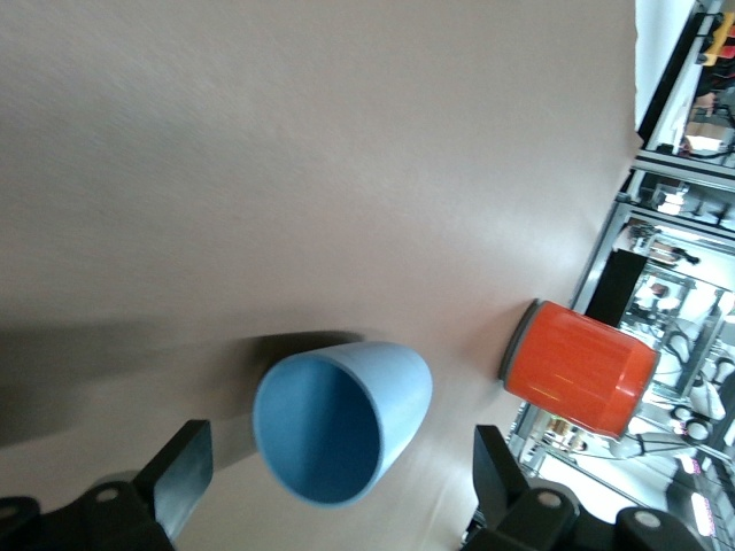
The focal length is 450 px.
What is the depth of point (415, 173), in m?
0.275
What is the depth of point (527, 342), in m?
0.724
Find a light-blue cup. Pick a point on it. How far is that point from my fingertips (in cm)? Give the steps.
Where the fingertips would meet: at (343, 448), depth ≈ 16.4 cm
Light-blue cup: at (338, 412), depth ≈ 26.5 cm
Forward = object depth - fingertip depth = 26.5 - 16.4 = 10.1 cm
Right of the fingertips ≈ -0.9 cm
Down from the fingertips ≈ 1.7 cm
Total distance = √(forward² + right² + down²) = √(10.1² + (-0.9)² + 1.7²) = 10.3 cm
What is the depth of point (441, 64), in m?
0.255
